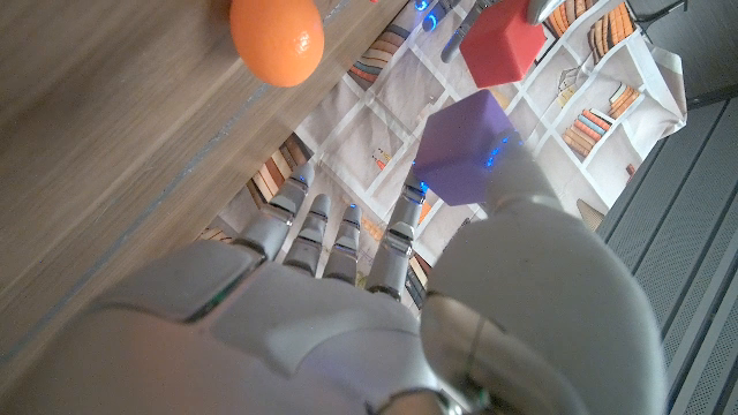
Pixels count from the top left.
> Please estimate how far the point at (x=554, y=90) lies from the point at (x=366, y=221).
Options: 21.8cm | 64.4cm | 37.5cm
64.4cm
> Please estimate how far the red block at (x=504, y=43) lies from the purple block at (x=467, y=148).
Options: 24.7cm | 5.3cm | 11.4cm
11.4cm
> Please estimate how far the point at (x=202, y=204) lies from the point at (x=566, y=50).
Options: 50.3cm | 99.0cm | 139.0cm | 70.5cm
99.0cm
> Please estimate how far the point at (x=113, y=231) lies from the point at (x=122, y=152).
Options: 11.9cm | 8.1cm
11.9cm
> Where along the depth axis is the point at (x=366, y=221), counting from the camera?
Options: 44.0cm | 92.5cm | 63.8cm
63.8cm
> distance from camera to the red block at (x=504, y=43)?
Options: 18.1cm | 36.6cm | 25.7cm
18.1cm
